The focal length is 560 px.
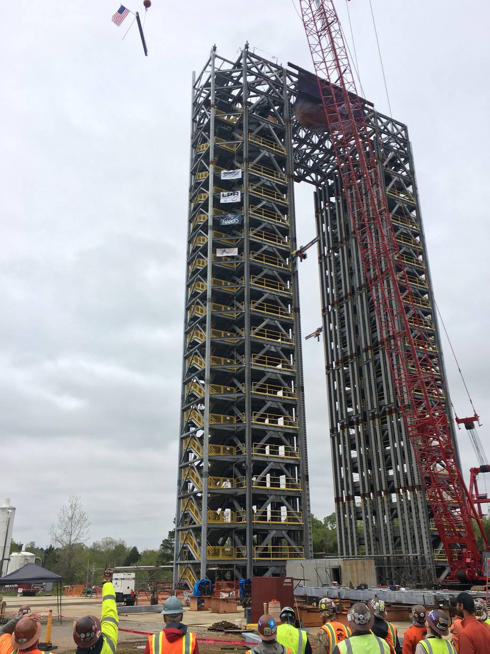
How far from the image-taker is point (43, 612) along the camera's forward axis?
119 ft

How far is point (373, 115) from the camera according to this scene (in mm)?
69938

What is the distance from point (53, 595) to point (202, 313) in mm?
36192

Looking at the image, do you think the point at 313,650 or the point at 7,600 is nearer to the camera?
the point at 313,650

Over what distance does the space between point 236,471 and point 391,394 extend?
2075cm

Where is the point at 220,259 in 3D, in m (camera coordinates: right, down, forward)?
(-2.27, -6.34, 52.94)

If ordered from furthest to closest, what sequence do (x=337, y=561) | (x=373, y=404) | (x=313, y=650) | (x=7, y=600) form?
(x=373, y=404) → (x=7, y=600) → (x=337, y=561) → (x=313, y=650)

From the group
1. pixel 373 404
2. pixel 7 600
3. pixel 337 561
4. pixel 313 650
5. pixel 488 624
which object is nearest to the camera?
pixel 488 624

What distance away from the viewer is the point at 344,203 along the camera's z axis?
72.5m

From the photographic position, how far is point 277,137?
5925cm

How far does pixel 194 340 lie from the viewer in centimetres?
5431

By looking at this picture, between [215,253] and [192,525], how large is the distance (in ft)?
79.3

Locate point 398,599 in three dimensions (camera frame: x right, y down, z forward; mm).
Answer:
(7444, 13210, 27188)

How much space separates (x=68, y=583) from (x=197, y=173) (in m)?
55.2

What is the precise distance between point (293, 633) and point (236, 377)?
42.9 metres

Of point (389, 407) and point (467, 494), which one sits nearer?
point (467, 494)

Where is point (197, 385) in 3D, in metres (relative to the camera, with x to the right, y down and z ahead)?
(-4.27, 5.31, 50.78)

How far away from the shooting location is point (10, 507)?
233 ft

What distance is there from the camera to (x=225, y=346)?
51.0m

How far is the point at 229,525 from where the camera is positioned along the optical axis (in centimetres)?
4347

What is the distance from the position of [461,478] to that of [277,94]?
42.4 meters

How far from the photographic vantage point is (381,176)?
67.8 metres

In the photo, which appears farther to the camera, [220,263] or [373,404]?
[373,404]
